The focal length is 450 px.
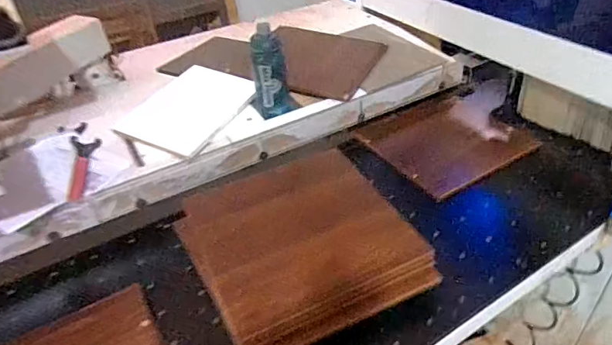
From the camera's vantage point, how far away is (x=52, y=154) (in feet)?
3.885

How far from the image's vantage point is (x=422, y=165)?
3.903ft

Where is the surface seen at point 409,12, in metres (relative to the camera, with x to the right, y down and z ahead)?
(0.365, -0.559, 1.550)

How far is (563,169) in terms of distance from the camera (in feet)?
3.614

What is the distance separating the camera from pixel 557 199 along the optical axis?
103.1cm

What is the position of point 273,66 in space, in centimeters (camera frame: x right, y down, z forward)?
(-8.0, -26.6, 112.8)

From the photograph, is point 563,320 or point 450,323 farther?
point 563,320

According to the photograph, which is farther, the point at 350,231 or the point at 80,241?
the point at 80,241

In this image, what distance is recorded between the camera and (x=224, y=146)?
1122mm

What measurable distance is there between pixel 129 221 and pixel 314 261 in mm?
507

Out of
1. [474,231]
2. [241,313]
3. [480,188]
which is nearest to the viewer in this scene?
[241,313]

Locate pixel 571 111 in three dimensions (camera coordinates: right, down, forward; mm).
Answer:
(701, -161, 1145)

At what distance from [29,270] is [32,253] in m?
0.038

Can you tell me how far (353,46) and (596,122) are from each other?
740mm

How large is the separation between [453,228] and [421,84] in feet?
1.611

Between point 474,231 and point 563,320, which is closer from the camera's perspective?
point 474,231

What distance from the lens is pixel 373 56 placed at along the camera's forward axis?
56.20 inches

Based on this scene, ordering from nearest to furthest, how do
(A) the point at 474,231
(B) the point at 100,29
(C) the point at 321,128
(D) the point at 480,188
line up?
1. (A) the point at 474,231
2. (D) the point at 480,188
3. (C) the point at 321,128
4. (B) the point at 100,29

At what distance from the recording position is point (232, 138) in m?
1.138

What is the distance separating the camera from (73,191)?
1.080 meters

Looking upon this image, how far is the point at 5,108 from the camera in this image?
4.273ft

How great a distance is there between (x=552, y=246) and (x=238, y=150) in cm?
76.1

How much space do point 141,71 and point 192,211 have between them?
740 millimetres
